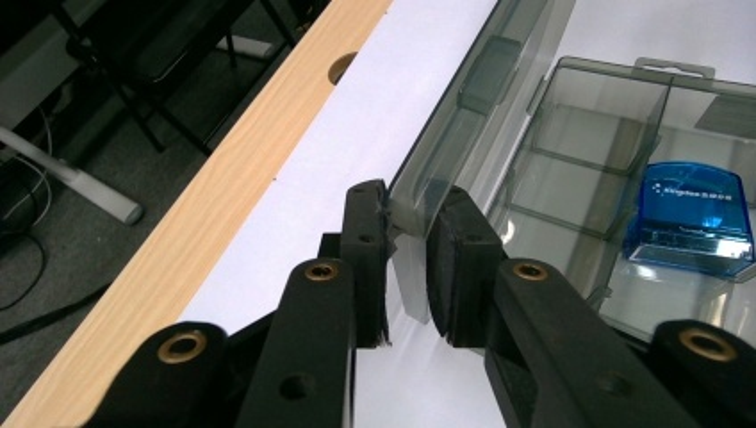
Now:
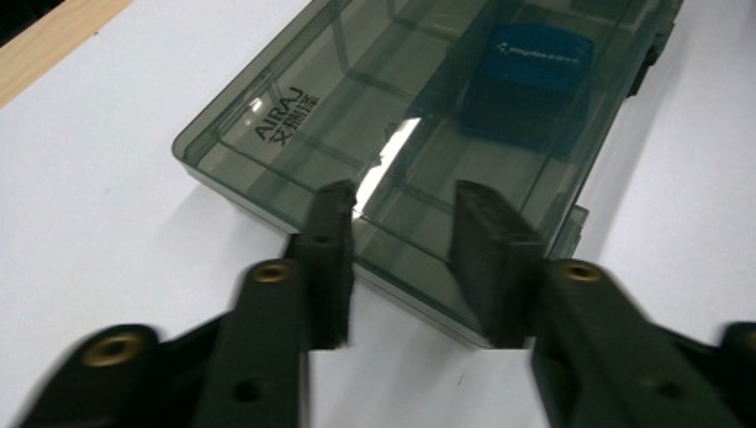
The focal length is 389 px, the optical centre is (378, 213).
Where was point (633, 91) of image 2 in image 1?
out of view
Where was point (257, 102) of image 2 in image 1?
hidden
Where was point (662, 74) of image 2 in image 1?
out of view
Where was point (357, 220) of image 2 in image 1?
hidden
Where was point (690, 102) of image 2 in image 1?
out of view
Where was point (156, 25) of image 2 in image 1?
[322, 169]
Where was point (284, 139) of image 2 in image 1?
hidden
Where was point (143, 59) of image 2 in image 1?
[322, 203]
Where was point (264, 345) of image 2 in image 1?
on the gripper
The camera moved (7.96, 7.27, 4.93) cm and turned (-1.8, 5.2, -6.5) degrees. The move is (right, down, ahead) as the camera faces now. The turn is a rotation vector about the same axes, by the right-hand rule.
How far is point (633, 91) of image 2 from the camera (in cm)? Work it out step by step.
In image 1: out of view, so can't triangulate
Depth ~ 18.0 cm
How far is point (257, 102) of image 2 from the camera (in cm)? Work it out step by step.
In image 1: hidden, so can't triangulate
Depth ~ 16.5 cm
